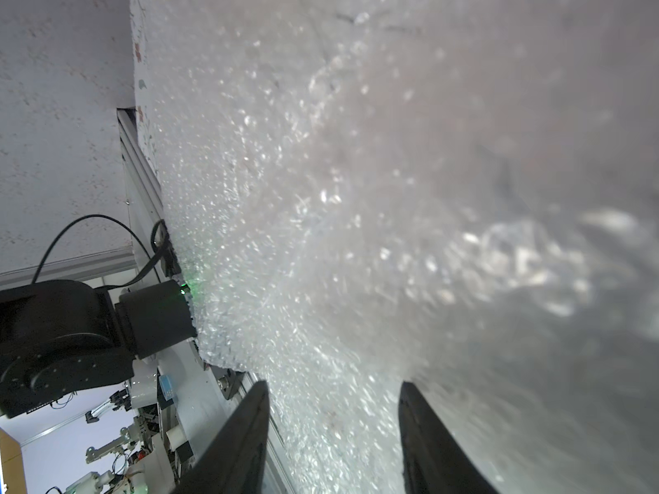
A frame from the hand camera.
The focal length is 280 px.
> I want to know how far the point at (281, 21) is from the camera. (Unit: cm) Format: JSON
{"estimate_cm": 10.8}
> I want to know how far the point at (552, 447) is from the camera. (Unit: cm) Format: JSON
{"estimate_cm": 8.4}
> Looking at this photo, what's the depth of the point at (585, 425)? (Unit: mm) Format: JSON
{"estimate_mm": 76}
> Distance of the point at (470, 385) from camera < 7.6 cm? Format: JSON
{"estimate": false}
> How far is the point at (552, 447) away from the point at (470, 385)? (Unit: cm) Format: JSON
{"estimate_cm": 2.5}
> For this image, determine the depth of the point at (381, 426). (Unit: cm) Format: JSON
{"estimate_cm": 13.7}
